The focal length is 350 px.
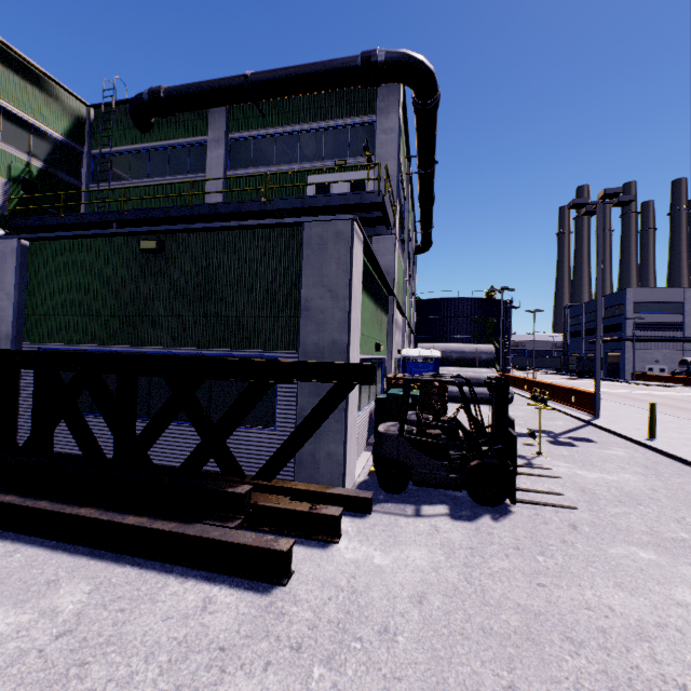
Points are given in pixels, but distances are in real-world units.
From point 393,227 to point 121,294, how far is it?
33.3 ft

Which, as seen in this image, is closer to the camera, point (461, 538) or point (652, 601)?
point (652, 601)

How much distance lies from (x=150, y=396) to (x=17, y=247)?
4.88 m

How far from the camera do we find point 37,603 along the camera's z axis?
3498mm

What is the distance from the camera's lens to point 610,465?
348 inches

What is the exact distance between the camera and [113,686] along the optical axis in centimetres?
267

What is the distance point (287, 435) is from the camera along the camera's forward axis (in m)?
6.63

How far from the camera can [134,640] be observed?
309 centimetres

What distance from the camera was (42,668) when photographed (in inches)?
110

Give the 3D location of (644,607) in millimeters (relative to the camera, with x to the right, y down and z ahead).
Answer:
(3222, 2826, 3729)

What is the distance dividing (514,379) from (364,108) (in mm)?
25336

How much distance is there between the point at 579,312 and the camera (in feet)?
245

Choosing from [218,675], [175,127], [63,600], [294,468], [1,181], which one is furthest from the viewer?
[175,127]

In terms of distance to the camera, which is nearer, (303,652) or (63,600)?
(303,652)

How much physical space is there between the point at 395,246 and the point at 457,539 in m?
11.4

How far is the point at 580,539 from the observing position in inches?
201

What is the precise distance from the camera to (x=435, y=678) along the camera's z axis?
282 centimetres

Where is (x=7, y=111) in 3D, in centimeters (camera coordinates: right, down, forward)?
(-1445, -998, 1475)

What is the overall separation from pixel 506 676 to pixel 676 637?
191 cm

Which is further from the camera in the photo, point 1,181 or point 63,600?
point 1,181

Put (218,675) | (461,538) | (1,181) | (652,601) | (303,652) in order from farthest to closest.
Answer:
(1,181) > (461,538) > (652,601) > (303,652) > (218,675)

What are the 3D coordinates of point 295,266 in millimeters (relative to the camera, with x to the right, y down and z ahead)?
(-975, -1541, 6707)

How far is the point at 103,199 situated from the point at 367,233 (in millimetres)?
14189
